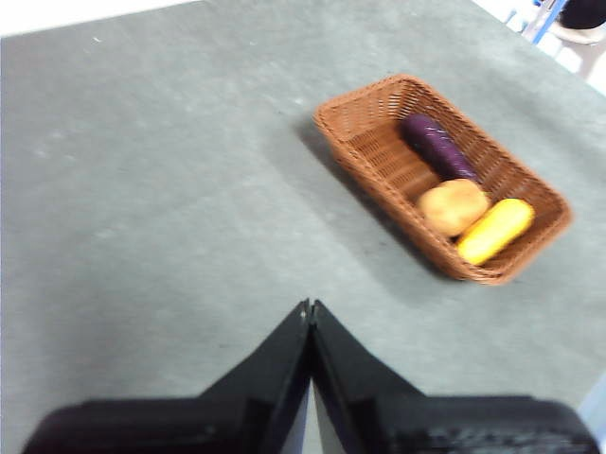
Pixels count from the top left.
What distance is there between the potato at pixel 454,207 and the point at 71,164 (centimetres)? Tell me briefly.
Answer:
About 43.8 cm, straight-line.
For this image, determine the depth of the potato at pixel 454,207. Use centimetres. Tell me briefly.
Answer:
About 48.8 cm from the camera.
Does the camera see the point at 169,379 at a greater distance than the point at 281,372? Return a boolean.
Answer:
True
What is the distance between the point at 36,151 and the point at 169,379, measured point to point (centimetres)? Answer in a sentence.
Answer:
It's about 31.4 cm.
Say the depth of the point at 384,382. Use centimetres. Tell me briefly.
Answer:
Somewhere near 8.3 cm.
Estimate how far the point at 140,292 lies from the point at 384,382 in the physical scene. Use centimetres. Tell me briefly.
Answer:
Around 38.2 cm.
Give the depth of the point at 140,292 relative to the camera. Use centimetres. Tell me briefly.
Answer:
41.9 cm from the camera.
I want to know how far the point at 36,151 is from the camera. Use centimetres. Tell me briefly.
Answer:
Depth: 49.5 cm.
